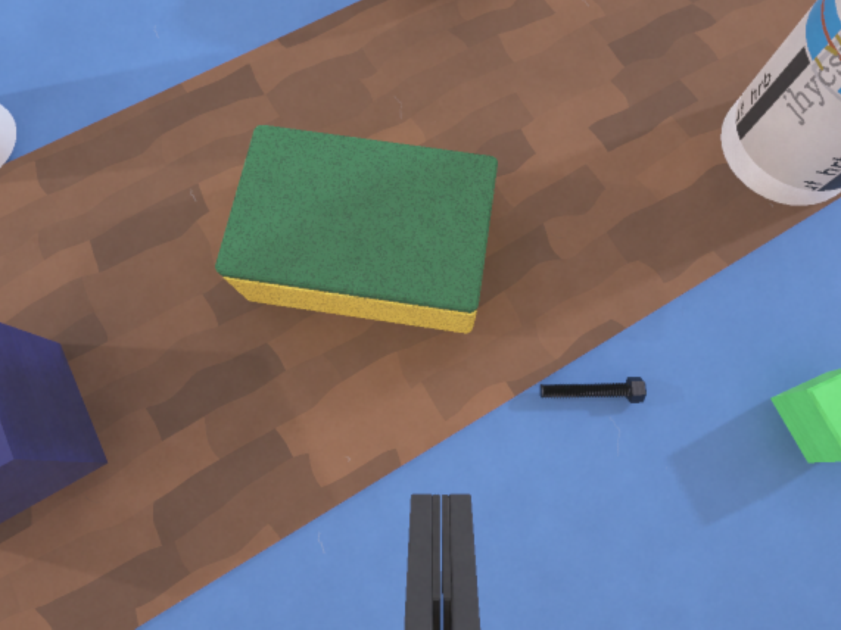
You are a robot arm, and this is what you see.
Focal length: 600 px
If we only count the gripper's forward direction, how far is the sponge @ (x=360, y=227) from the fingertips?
0.125 m
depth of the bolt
0.246 m
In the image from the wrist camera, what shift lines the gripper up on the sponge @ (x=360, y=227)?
left: 0.030 m, then up: 0.017 m
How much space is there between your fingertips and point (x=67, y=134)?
0.272 m
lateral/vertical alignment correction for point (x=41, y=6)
left: 0.207 m, then up: 0.092 m
